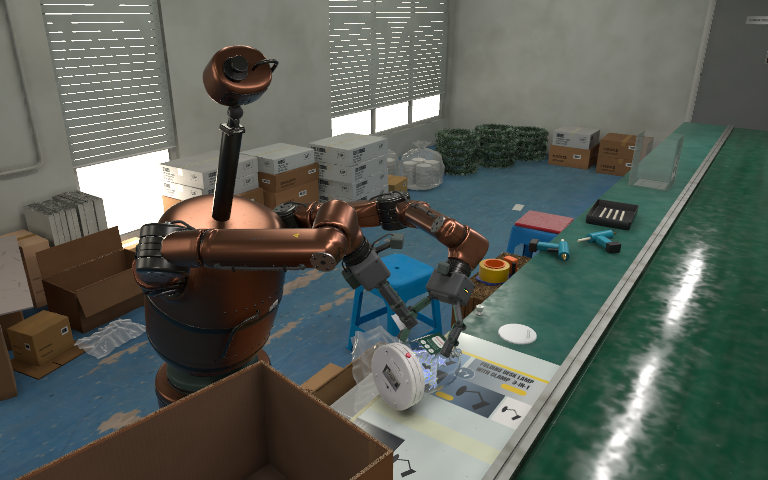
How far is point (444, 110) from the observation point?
735.3 centimetres

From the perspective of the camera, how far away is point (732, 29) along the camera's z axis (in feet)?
17.921

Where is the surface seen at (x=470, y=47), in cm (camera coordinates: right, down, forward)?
(106.0, -235.8, 700.1)

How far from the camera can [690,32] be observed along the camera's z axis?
5661mm

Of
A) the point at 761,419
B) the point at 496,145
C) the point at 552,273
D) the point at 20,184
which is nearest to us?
the point at 761,419

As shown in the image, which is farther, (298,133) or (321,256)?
(298,133)

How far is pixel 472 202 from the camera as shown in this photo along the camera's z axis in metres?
5.122

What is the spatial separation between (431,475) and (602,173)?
554.1 centimetres

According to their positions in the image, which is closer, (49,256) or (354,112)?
(49,256)

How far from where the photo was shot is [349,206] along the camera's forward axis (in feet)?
3.543

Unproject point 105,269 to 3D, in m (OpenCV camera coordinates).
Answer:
(-1.646, 0.174, 3.378)

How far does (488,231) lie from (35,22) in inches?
127.84

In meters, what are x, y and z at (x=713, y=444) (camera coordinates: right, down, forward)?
(0.700, 0.435, 1.215)

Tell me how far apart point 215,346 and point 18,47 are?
99.42 inches

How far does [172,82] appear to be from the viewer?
3989 millimetres

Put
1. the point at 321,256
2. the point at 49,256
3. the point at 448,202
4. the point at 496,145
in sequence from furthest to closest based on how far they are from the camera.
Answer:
the point at 496,145, the point at 448,202, the point at 49,256, the point at 321,256

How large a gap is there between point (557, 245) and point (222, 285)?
125.5 centimetres

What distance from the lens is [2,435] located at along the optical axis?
229.4 centimetres

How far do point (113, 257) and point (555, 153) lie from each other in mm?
4701

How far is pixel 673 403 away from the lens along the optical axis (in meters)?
1.340

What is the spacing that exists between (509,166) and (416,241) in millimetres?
2461

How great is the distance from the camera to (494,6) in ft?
21.920

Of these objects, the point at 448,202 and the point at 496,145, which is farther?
the point at 496,145
